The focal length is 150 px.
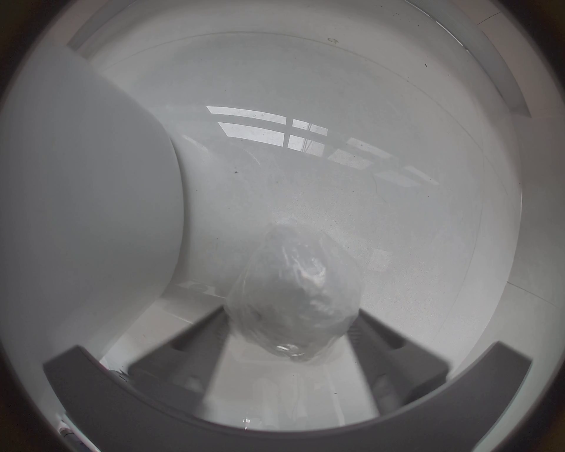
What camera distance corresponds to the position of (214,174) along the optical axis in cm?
10.1

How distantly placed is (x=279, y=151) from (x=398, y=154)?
0.100 metres

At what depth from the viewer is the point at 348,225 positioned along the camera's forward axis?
0.108m

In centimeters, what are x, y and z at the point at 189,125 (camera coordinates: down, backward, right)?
(-7.9, -9.5, -7.4)

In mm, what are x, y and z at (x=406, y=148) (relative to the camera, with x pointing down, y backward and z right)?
(-68, -102, 108)

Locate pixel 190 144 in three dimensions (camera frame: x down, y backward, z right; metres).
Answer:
(-0.062, -0.097, -0.071)

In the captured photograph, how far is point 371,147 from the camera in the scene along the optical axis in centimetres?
10.2

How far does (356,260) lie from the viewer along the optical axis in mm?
111

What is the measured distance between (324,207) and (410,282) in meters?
0.118

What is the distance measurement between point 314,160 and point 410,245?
0.374ft

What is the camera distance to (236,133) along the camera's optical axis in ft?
0.320

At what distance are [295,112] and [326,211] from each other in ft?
0.253

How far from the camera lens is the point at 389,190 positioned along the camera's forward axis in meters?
0.106

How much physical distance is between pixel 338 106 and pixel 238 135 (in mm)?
81

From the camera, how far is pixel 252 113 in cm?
9.6

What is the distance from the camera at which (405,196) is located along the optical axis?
107 mm

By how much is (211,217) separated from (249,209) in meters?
0.029

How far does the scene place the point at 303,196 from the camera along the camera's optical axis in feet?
0.344
